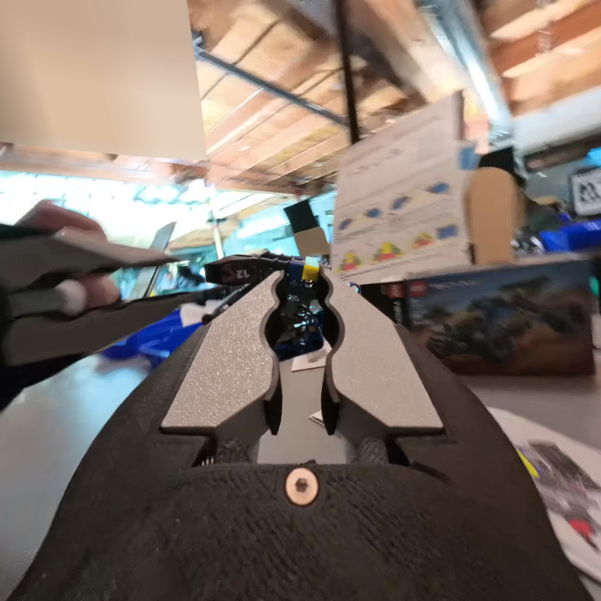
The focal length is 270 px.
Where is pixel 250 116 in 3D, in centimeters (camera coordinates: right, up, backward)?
(-77.5, 285.4, -418.9)

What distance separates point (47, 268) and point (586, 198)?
9.453 feet

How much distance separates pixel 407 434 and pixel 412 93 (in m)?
4.526

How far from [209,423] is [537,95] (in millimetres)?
7278

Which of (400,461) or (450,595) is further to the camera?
(400,461)

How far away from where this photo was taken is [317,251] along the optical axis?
7.504 feet

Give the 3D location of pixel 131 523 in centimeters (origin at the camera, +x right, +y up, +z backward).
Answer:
(-2.8, -3.7, -4.6)

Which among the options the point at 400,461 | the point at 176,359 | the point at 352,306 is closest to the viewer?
the point at 400,461

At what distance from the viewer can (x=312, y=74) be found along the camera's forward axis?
11.157 feet

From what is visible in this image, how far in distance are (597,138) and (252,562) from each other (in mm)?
7628

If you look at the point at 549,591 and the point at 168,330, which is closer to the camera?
the point at 549,591

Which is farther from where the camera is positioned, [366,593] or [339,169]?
[339,169]

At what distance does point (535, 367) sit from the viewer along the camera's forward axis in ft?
1.101

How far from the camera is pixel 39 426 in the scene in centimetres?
46.8

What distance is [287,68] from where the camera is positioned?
3.596 meters

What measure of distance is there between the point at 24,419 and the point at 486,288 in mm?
790

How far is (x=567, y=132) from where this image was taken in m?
4.901

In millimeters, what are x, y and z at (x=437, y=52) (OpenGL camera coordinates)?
(1522, 2754, -2978)

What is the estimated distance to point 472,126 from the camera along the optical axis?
4.827 metres

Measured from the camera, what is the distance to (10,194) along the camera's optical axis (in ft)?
14.131

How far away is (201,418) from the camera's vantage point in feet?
0.214

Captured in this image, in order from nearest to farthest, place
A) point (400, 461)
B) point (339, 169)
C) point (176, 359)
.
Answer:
point (400, 461)
point (176, 359)
point (339, 169)
